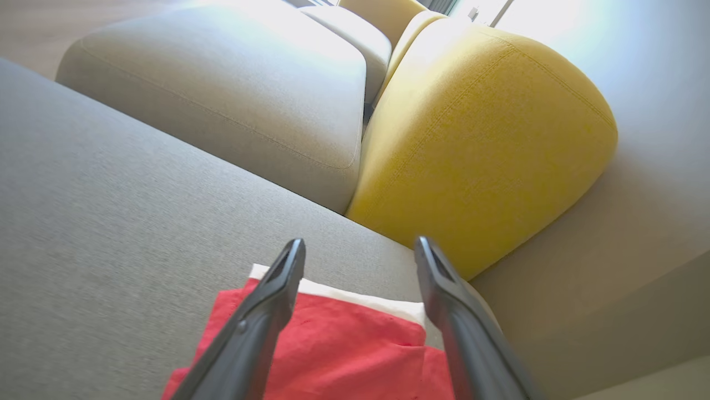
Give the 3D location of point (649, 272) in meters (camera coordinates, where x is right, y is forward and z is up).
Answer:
(0.404, 0.357, -0.070)

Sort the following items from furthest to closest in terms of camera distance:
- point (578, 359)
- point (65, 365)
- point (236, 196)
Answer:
1. point (578, 359)
2. point (236, 196)
3. point (65, 365)

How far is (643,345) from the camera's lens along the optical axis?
1.209ft

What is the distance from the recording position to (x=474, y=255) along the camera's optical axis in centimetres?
52.1

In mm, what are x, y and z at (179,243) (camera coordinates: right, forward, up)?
(-174, 268, -22)

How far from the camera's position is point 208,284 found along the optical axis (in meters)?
0.252

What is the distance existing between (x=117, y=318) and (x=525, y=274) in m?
0.605

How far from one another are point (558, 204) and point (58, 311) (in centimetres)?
60.5

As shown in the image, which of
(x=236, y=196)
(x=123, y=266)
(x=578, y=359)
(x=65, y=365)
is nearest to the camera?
(x=65, y=365)

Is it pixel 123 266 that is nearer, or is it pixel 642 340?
pixel 123 266

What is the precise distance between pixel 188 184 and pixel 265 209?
0.302 feet

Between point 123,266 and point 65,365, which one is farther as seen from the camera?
point 123,266

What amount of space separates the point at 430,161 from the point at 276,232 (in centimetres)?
28.6

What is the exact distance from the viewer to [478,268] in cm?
53.5

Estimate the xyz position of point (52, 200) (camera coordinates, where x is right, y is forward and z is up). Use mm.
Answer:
(-273, 234, 19)

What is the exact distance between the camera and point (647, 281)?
356 millimetres

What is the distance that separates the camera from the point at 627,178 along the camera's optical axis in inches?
17.30

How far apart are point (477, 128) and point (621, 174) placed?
0.272 meters

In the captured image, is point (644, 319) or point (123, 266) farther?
point (644, 319)

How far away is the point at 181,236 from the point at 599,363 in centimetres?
60.6

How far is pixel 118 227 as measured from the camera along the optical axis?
0.814 ft

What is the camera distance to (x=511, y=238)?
1.593 feet

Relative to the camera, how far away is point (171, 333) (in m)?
0.209
